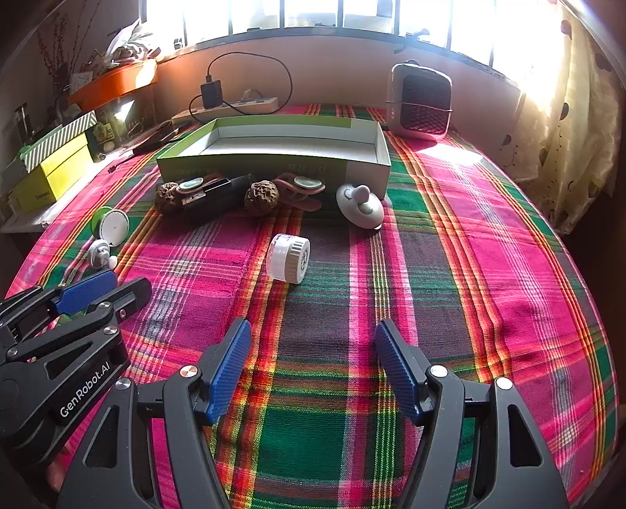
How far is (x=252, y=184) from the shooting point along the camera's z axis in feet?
0.589

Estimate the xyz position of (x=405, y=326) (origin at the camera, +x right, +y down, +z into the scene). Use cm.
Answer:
(5.3, 3.6, 12.5)

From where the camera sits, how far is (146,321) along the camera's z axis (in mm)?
123

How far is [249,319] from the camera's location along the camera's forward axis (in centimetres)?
12.9

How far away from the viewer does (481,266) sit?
0.155 m

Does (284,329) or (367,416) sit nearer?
(367,416)

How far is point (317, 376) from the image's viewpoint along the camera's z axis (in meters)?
0.107

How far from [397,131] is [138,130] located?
2.114ft

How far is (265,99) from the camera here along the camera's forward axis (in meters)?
0.457

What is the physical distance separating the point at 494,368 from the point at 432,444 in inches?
3.87

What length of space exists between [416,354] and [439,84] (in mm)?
403

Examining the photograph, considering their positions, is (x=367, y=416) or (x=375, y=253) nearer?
(x=367, y=416)

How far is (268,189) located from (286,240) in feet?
0.206

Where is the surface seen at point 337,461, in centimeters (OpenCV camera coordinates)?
(1.1, 8.7, 7.9)

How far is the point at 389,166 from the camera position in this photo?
182 millimetres

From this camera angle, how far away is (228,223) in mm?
185

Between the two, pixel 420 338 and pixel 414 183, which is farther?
pixel 414 183

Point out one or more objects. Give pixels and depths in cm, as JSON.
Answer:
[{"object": "box", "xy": [364, 166], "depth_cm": 18.7}, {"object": "cap", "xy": [288, 259], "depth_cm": 12.8}, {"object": "woven plaid cloth", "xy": [450, 243], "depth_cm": 17.1}]
